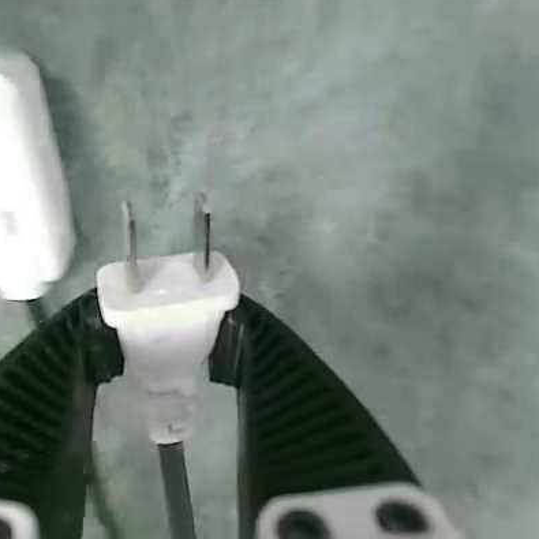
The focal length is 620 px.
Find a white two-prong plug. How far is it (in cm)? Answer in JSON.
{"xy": [167, 306], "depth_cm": 11.7}
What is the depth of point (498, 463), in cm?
21.4
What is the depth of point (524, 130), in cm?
16.3
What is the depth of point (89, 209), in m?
0.17
